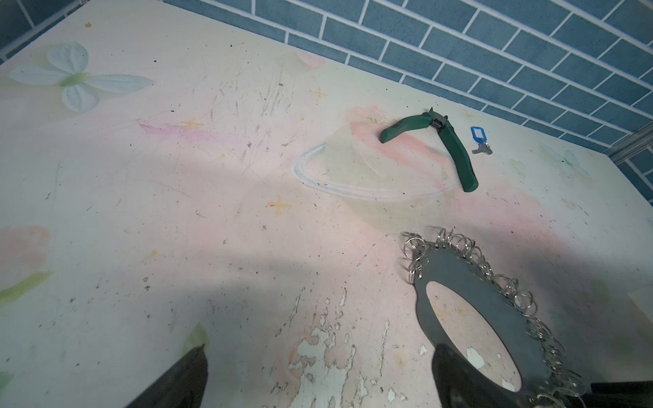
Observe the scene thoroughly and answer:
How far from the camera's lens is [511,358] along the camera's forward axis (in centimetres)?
22.5

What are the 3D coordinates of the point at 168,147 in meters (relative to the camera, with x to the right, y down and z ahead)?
(-0.154, -0.073, 0.236)

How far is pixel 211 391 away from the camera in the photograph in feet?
0.497

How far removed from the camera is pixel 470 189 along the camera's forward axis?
0.335 meters

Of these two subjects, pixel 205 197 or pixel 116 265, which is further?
pixel 205 197

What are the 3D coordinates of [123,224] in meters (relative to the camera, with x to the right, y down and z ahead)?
(-0.159, 0.001, 0.187)

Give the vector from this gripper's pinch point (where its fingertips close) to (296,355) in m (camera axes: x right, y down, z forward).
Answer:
(-0.015, 0.044, 0.081)

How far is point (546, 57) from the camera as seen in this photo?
1.470 ft

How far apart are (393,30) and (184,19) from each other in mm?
355

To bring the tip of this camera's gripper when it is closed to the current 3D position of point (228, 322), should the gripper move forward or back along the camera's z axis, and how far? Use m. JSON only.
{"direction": "forward", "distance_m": 0.080}

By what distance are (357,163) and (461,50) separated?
1.171 ft

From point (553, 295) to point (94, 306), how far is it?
1.528 feet

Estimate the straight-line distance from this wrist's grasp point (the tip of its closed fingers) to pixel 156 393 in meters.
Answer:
0.054

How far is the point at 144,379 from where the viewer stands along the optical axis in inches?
5.73

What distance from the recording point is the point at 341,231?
0.796 feet

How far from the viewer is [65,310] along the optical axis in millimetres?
151

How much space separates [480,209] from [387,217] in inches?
6.41

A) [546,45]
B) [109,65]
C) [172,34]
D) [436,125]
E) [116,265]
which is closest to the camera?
[116,265]

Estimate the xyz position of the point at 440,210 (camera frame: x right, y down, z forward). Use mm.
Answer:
(163, -15, 303)

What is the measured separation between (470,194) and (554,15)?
35.3 centimetres

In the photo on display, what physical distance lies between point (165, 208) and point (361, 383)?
214 mm

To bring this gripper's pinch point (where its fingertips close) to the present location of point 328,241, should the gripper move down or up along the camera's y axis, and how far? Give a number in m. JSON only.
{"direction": "up", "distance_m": 0.033}

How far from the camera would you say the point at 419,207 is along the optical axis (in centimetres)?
29.4

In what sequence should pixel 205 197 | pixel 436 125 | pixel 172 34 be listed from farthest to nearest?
pixel 436 125, pixel 172 34, pixel 205 197

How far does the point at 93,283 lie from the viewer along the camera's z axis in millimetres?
163

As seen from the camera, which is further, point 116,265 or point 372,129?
point 372,129

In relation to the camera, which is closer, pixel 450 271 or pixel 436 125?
pixel 450 271
